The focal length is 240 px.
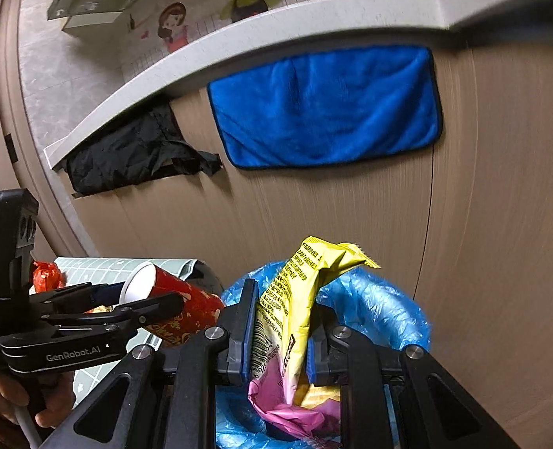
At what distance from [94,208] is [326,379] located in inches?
38.48

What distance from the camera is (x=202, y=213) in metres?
0.517

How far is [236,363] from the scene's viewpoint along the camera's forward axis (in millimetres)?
67

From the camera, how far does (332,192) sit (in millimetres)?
384

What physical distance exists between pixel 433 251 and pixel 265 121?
0.366m

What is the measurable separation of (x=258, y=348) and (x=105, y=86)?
4.699 feet

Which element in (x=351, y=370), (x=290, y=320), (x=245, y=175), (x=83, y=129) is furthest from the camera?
(x=83, y=129)

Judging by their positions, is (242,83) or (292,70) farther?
(242,83)

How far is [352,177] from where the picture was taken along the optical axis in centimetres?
35.7

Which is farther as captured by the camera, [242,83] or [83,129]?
[83,129]

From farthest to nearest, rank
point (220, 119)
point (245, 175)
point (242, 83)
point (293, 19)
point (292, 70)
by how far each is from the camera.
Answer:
1. point (245, 175)
2. point (220, 119)
3. point (242, 83)
4. point (292, 70)
5. point (293, 19)

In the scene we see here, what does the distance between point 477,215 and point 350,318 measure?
0.216 meters

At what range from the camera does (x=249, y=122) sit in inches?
13.63

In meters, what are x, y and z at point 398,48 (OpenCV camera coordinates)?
(0.157, -0.229, 0.222)

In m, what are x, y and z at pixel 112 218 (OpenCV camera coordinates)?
(-0.570, -0.022, 0.701)

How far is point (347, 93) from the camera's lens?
28.1cm

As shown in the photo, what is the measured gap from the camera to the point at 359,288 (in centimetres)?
24.6

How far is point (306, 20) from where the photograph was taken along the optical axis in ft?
0.750

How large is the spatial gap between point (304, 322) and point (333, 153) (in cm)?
29.8

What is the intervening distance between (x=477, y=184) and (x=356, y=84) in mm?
208

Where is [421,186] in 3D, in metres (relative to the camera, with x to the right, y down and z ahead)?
(0.223, -0.058, 0.322)

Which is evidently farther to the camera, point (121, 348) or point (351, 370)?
point (121, 348)

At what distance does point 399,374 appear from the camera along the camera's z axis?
5.9 cm
